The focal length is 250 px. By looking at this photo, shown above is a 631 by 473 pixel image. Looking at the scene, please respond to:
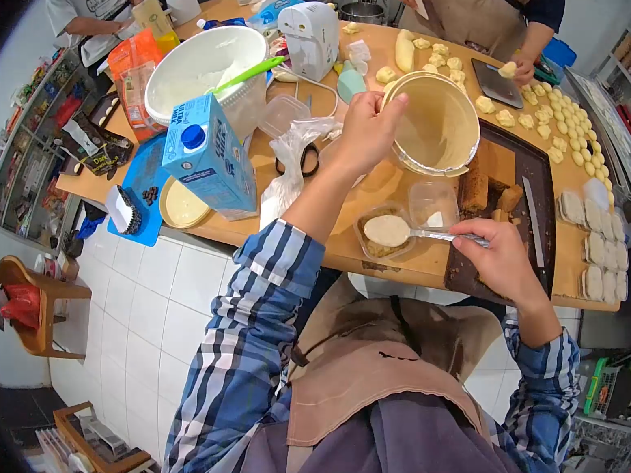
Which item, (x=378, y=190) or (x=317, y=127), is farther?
(x=378, y=190)

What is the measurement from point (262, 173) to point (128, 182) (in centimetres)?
34.6

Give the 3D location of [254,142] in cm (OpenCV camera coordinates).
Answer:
(-11.8, -17.7, 44.1)

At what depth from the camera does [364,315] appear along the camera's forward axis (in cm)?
51.7

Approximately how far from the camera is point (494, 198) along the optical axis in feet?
1.17

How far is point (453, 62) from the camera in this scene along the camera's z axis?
457mm

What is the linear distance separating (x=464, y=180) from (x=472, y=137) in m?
0.12

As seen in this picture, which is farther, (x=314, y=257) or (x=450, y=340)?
(x=450, y=340)

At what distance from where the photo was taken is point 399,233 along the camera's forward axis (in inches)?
11.86

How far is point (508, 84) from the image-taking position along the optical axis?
409mm

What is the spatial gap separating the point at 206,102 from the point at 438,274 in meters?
0.40

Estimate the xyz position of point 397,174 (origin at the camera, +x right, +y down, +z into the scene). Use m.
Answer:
(0.138, -0.106, 0.400)

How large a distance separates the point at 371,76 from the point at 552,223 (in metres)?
0.52

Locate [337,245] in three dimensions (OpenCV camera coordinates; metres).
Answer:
(0.033, 0.013, 0.379)

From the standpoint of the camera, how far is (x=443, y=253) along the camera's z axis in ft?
1.17

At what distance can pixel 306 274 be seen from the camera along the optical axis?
278mm

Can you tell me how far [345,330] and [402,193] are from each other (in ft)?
0.91

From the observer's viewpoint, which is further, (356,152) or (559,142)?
(559,142)

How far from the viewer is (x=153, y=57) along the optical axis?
0.31m

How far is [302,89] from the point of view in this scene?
0.47m

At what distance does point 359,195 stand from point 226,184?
0.692 ft
